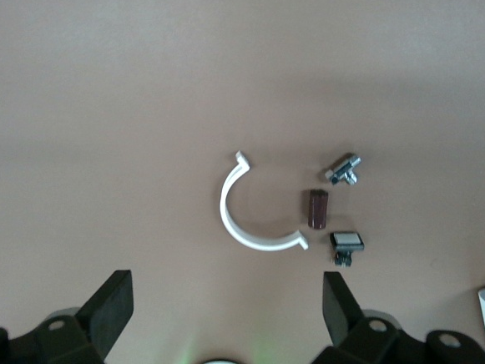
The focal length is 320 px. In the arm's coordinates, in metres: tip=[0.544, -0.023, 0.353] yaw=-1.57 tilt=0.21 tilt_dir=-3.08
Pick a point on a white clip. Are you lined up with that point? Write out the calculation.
White clip: at (239, 235)
Where the gripper would land: (237, 139)
Gap right in the picture ≈ 0.000 m
Gap up in the picture ≈ -0.159 m
Picture right, in the arm's axes = (cos(yaw), sin(yaw)) = (cos(-1.57), sin(-1.57)) = (0.001, -1.000)
Picture up, in the arm's axes = (-sin(yaw), cos(yaw)) = (1.000, 0.001)
Move = gap right · picture right + gap up · picture up = 0.000 · (0.001, -1.000) + (-0.159) · (1.000, 0.001) = (-0.159, 0.000) m
Goal = tip + move = (0.544, -0.023) + (-0.159, 0.000) = (0.385, -0.023) m
Distance to move = √((-0.159)² + 0.000²) = 0.159 m
Lined up (within 0.02 m)? 0.159 ≥ 0.02, so no
